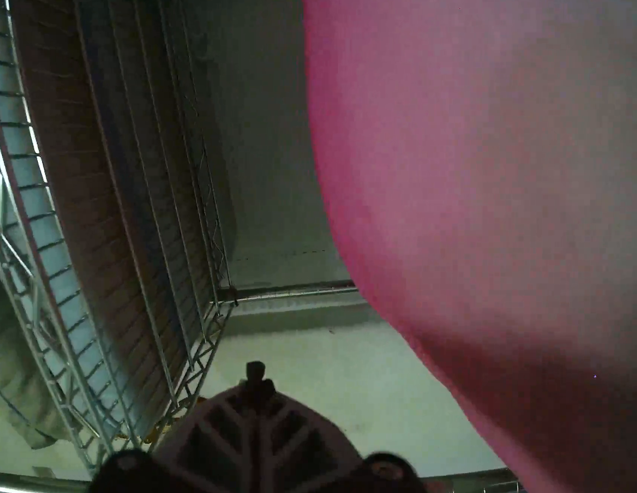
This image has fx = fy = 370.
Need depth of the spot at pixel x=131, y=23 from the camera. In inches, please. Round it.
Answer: ~16 inches
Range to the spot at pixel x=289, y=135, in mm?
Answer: ~747 millimetres
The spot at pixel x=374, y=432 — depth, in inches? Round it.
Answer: ~33 inches
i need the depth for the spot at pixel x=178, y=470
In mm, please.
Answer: ~61 millimetres
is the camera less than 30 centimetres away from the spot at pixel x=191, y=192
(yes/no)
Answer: no
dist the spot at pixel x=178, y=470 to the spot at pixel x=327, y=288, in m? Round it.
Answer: ~0.59 metres
